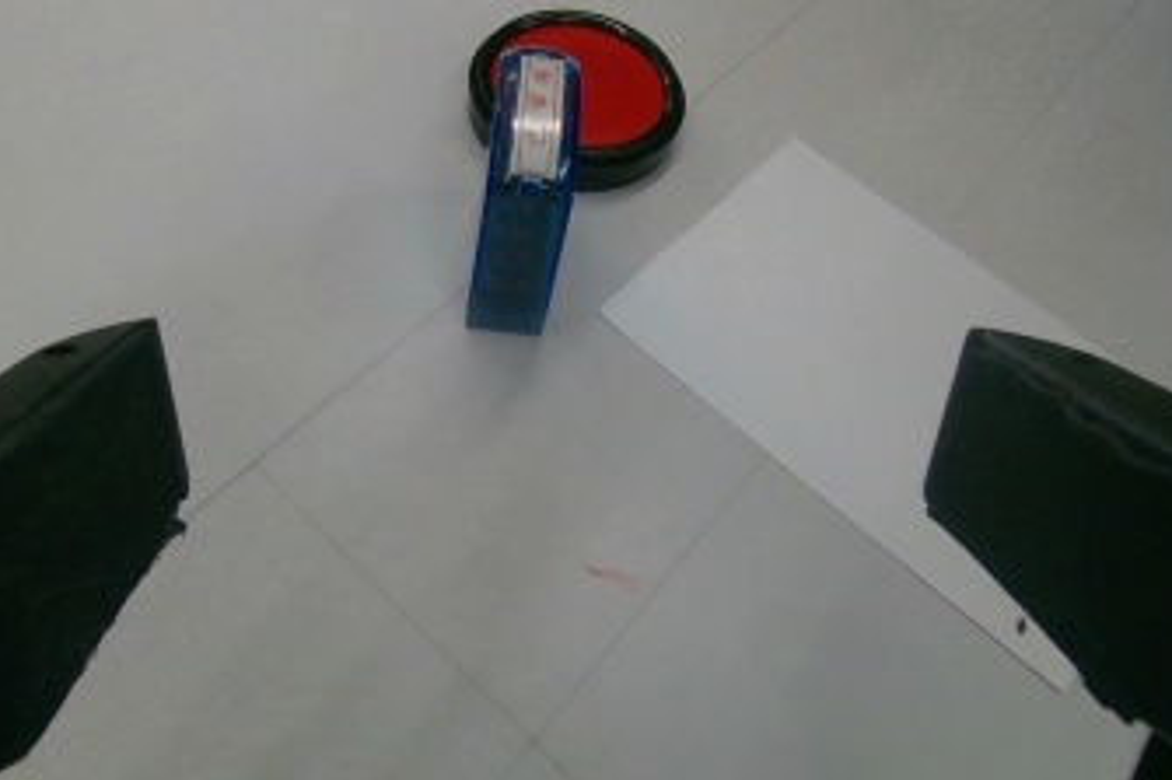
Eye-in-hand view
Query: which direction does the paper at column 886, row 369 need to be dragged to reach the blue stamp, right or left?
Result: left
Query: Would you say the blue stamp is narrower than 3 cm? (Y/N)
Result: Y
Query: In this photo, which way must the blue stamp travel vertically to reach the paper at column 886, row 369: up or down?
Result: down
